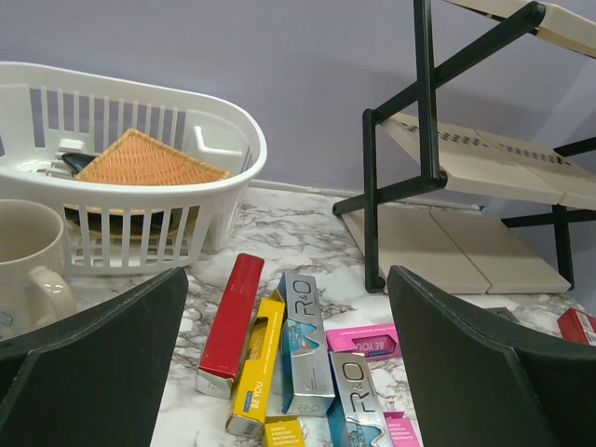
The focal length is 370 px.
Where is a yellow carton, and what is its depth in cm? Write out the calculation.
Pixel: (253, 388)
Edges: (245, 360), (274, 366)
Size in pixels = √((274 − 245)² + (366 − 360)²) = 30 px
Actual size ≈ 3.3 cm
Depth = focal length × actual size ÷ size in pixels = 370 × 3.3 ÷ 30 = 40.7 cm
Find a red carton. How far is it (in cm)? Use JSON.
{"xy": [218, 372], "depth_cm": 37.4}
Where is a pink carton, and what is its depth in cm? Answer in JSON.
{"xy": [377, 342], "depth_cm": 48.8}
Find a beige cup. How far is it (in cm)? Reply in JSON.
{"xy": [35, 297], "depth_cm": 32.6}
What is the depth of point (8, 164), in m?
0.57
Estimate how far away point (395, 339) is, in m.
0.49
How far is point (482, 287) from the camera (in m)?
0.68
